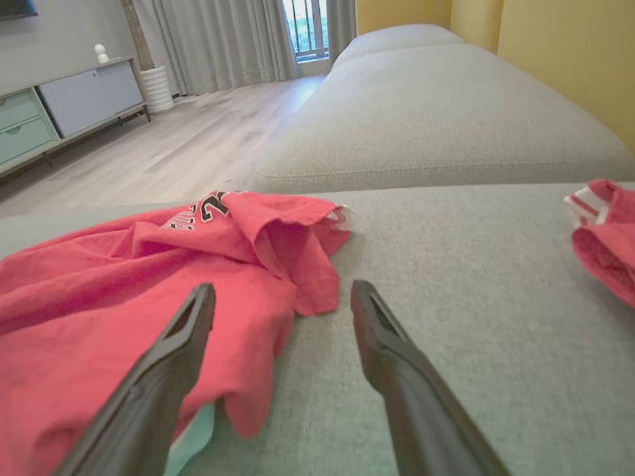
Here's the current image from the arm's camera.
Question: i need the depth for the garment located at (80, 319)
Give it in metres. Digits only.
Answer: 0.17

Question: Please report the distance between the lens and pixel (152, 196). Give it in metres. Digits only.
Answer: 1.42

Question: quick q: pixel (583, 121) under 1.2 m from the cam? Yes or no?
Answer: yes

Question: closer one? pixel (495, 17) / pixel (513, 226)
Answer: pixel (513, 226)

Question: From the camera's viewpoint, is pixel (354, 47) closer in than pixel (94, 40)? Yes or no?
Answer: yes

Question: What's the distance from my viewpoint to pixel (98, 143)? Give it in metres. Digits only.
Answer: 2.46

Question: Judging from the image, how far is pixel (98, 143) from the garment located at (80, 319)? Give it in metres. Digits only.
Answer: 2.88

